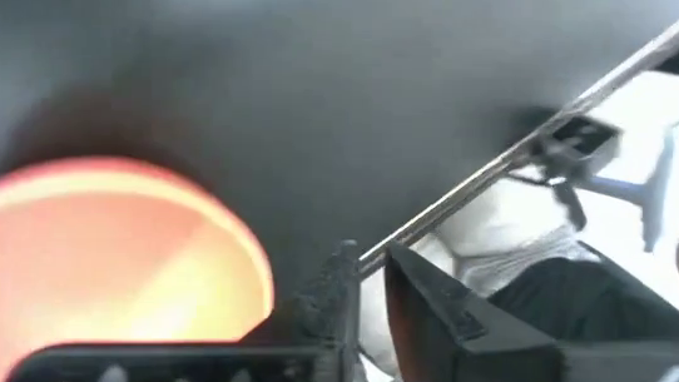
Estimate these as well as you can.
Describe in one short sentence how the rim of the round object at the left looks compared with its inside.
The rim is a redder outline with a paler band just inside it, around a glowing orange-pink interior.
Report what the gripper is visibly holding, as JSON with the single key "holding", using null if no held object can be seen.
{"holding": null}
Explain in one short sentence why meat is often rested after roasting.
Resting lets the juices settle so that less of them run out when the meat is cut.
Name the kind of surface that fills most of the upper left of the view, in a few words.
A dark grey tabletop
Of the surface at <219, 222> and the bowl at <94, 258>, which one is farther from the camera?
bowl at <94, 258>
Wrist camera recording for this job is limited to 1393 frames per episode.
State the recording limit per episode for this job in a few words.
1393 frames
